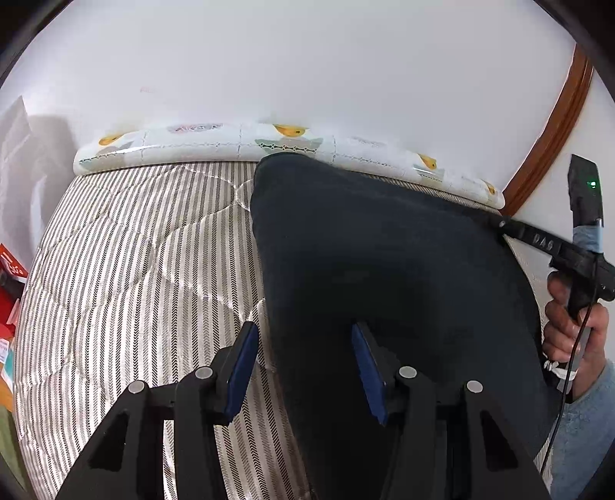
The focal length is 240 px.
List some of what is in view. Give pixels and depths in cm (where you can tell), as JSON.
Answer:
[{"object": "patterned bolster", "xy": [238, 144], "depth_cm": 25.0}, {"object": "dark garment", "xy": [384, 269]}, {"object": "striped mattress", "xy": [134, 269], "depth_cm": 15.7}, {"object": "patterned pillow", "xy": [268, 148], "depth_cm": 26.2}]

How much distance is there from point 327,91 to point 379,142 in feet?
0.390

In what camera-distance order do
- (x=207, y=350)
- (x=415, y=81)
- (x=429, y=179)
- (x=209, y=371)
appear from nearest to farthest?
1. (x=209, y=371)
2. (x=207, y=350)
3. (x=415, y=81)
4. (x=429, y=179)

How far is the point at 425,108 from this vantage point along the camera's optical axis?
11.53 inches

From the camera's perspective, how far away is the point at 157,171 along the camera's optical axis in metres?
0.228

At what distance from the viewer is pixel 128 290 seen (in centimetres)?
14.6

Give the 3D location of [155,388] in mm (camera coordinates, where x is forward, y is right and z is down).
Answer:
(66, -55, 46)

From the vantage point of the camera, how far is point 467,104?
28.1 cm

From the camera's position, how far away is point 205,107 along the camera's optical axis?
24.2 centimetres

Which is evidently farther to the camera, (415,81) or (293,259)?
(415,81)

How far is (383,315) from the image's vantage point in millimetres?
139

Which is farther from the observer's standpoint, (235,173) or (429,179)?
(429,179)

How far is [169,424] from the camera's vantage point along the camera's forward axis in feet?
0.339

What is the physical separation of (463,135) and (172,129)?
500 mm

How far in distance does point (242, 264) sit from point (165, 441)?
0.483ft

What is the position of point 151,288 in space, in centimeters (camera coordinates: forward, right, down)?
(15.4, -11.5, 1.9)

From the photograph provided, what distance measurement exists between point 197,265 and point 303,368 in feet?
0.384

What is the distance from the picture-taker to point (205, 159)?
25.0 cm
